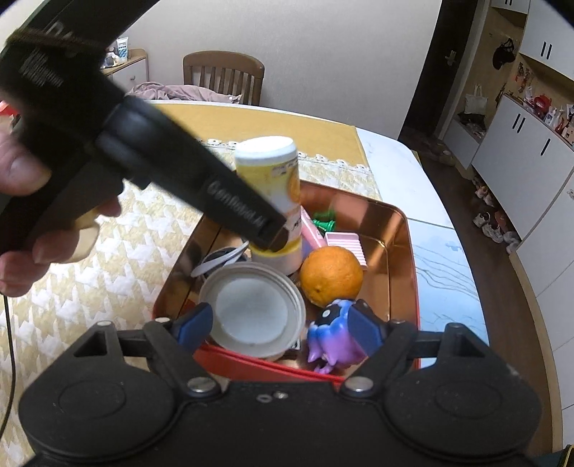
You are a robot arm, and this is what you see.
Looking at this photo, what's the depth of the orange at (331,275)? Tell me briefly. -> I'd estimate 7.8 inches.
What depth does the camera see the round grey lid at (251,309) at? Tell me briefly. -> Somewhere near 7.2 inches.
distance camera the spot at (114,312)
Tell me briefly. -> 8.1 inches or so.
What depth would a depth sensor at the camera report for the copper tin at (398,230)? Tell me briefly. -> 10.0 inches.
